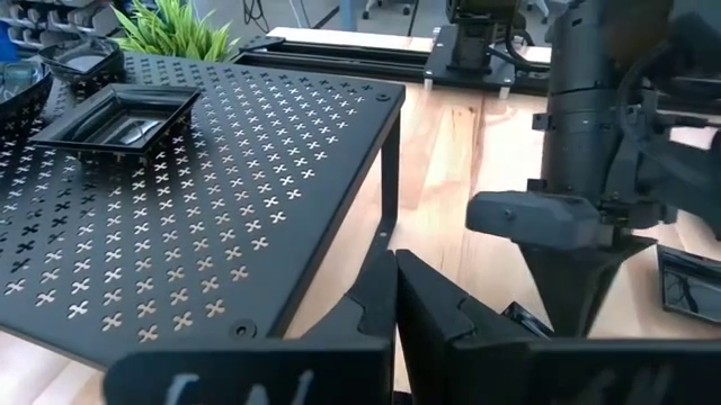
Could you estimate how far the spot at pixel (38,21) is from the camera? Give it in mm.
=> 2407 mm
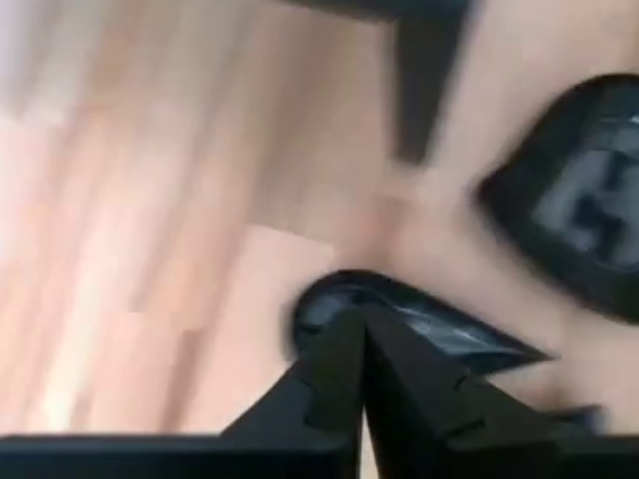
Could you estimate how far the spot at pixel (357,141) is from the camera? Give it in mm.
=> 227 mm
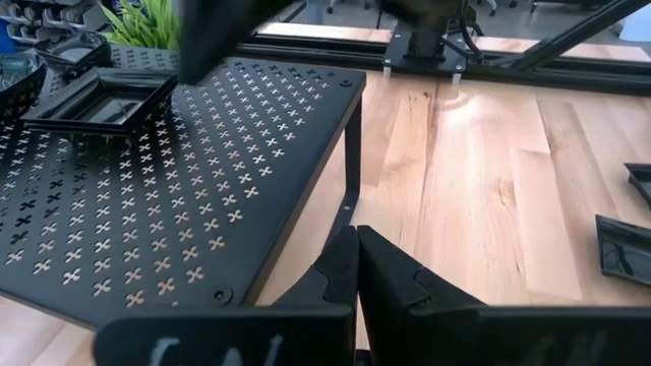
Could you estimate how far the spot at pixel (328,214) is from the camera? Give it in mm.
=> 331 mm
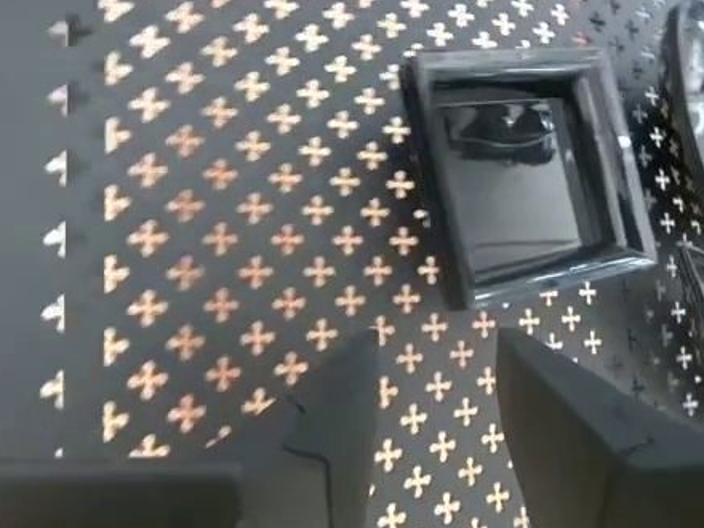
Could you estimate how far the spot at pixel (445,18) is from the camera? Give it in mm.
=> 154 mm
